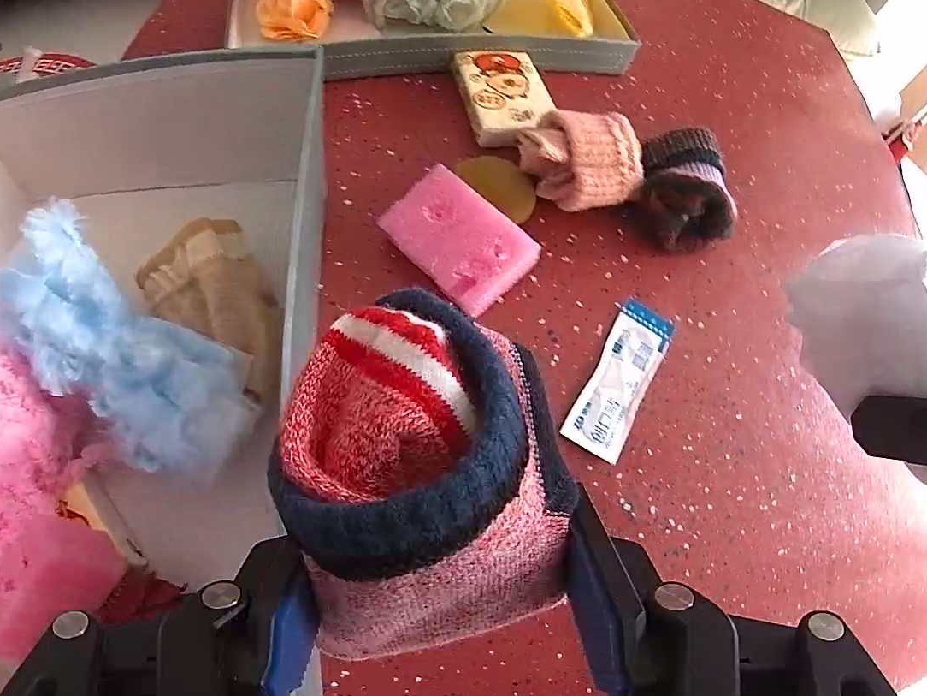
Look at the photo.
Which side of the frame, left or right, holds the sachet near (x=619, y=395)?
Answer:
Right.
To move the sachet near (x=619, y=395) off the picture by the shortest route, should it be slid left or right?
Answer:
Right.
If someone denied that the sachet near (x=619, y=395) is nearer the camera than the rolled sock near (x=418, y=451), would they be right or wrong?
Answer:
Right.
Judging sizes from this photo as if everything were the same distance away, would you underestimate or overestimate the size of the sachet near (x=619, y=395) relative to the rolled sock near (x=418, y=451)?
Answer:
Underestimate.
